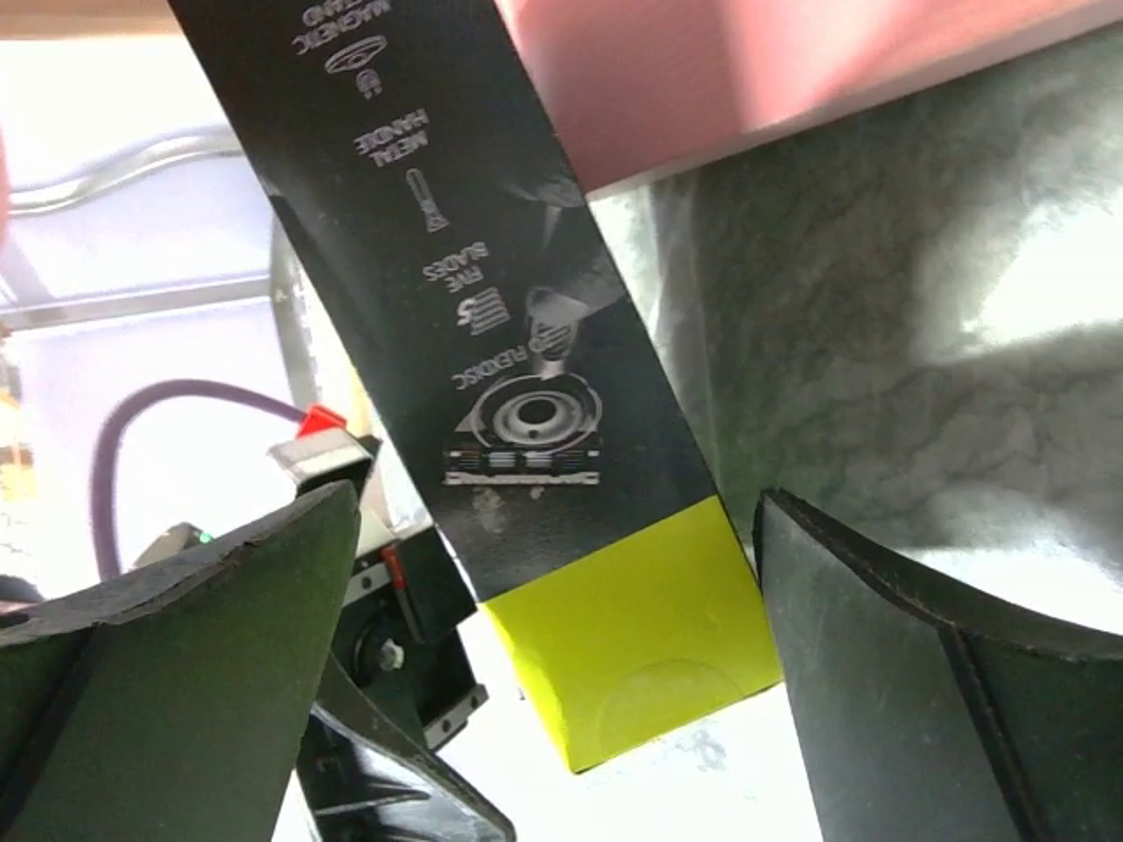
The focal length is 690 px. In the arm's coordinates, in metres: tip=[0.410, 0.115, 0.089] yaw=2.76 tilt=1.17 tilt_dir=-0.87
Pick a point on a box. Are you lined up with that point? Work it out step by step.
Box: pixel (529, 404)
Where the gripper would land, going straight down: (550, 502)
Gap right in the picture ≈ 0.003 m
Gap up in the picture ≈ 0.025 m
Picture right, in the arm's axes = (cos(yaw), sin(yaw)) = (cos(2.76), sin(2.76)) = (-0.928, 0.372)
Picture up, in the arm's axes = (-sin(yaw), cos(yaw)) = (-0.372, -0.928)
Move = gap right * picture right + gap up * picture up = 0.003 * (-0.928, 0.372) + 0.025 * (-0.372, -0.928) = (-0.012, -0.022) m
Goal = tip + move = (0.410, 0.115) + (-0.012, -0.022) = (0.398, 0.093) m
Length of the move = sqrt((-0.012)^2 + (-0.022)^2) = 0.025 m
Lined up (within 0.02 m)? 0.025 >= 0.02, so no
